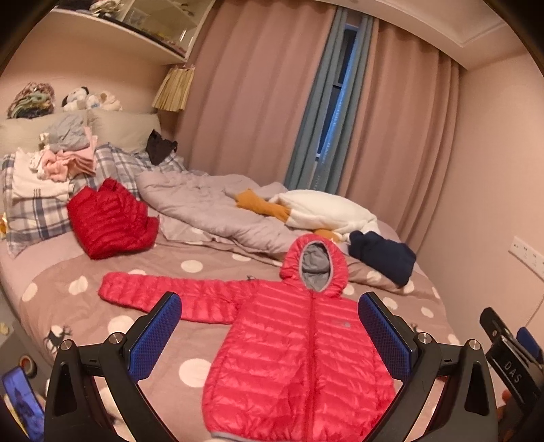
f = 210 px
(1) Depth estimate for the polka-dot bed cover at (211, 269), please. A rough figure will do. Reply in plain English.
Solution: The camera sees the polka-dot bed cover at (211, 269) at a depth of 62 cm.
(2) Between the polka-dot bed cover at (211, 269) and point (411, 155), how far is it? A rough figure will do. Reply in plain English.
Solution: The direct distance between point (411, 155) and the polka-dot bed cover at (211, 269) works out to 154 cm.
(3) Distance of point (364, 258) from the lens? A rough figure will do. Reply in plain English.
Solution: Point (364, 258) sits 78 cm from the camera.
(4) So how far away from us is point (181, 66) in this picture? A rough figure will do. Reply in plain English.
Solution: Point (181, 66) sits 118 cm from the camera.
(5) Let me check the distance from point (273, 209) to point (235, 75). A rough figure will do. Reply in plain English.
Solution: Point (273, 209) and point (235, 75) sit about 120 cm from each other.
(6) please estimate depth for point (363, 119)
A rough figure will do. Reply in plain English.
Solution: From where the picture was taken, point (363, 119) is about 121 cm away.
